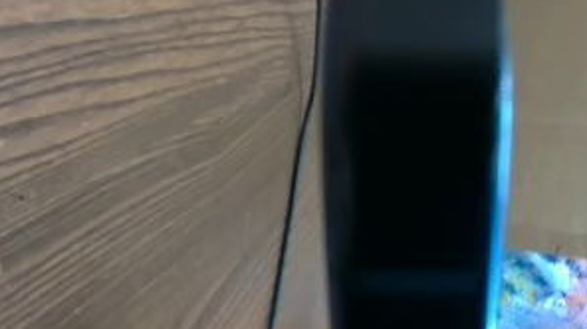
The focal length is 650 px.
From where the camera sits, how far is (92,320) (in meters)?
0.274

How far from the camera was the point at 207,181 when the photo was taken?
14.00 inches

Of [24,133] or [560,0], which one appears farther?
[560,0]

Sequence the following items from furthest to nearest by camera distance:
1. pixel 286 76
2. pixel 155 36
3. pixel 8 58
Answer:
pixel 286 76 > pixel 155 36 > pixel 8 58

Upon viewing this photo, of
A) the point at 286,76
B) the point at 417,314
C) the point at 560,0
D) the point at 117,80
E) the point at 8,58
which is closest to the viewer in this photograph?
the point at 417,314

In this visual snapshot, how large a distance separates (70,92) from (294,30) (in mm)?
226

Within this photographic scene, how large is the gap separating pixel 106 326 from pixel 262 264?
0.169 meters

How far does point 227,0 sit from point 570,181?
2.446ft

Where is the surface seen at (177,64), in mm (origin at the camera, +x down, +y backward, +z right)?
(-46, -319, -52)

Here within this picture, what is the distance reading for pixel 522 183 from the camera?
96.7 centimetres

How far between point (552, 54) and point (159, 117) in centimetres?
73.9

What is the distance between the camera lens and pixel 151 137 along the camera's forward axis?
0.998 ft

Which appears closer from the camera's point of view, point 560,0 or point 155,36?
point 155,36

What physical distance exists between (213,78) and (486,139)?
314 millimetres

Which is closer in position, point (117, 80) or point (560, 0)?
point (117, 80)

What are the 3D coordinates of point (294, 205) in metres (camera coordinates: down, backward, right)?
(0.030, -0.482, 0.002)

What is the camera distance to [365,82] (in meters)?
0.047

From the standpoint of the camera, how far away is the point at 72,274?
0.261 metres

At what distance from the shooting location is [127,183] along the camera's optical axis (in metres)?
0.291

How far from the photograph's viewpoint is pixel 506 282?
1038mm

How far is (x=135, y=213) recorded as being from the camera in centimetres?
29.7

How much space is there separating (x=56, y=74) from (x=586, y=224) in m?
0.898

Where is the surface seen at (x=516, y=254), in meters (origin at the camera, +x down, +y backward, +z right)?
(0.148, -1.015, 0.367)
